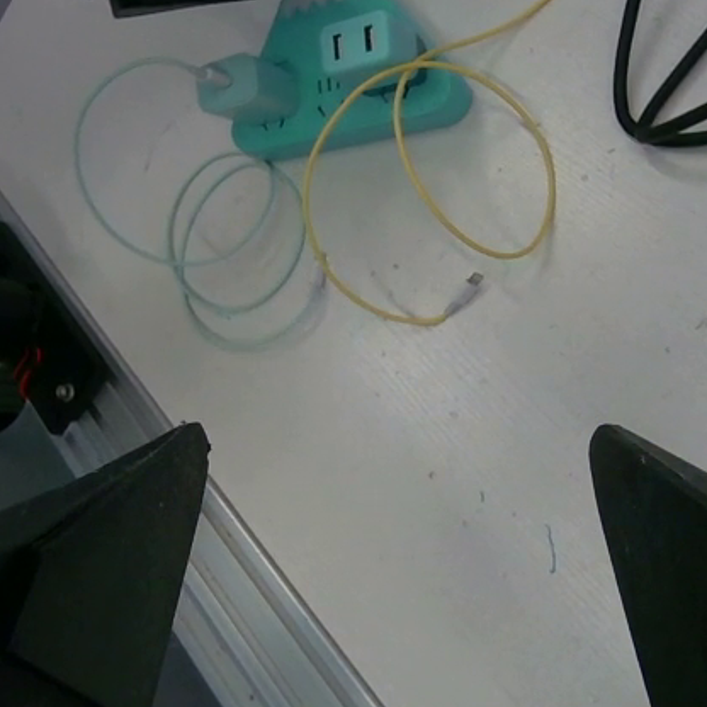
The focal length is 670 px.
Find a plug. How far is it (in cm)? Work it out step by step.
Position in the image: (366, 43)
Edges: (323, 65), (408, 23)
Size in the image = sqrt((408 - 323)^2 + (65 - 23)^2) = 95 px
Actual size: about 5.2 cm
Depth = focal length * actual size / size in the image = 670 * 5.2 / 95 = 36.7 cm
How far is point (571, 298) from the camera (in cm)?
34.8
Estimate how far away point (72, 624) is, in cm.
8.9
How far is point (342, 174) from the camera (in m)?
0.419
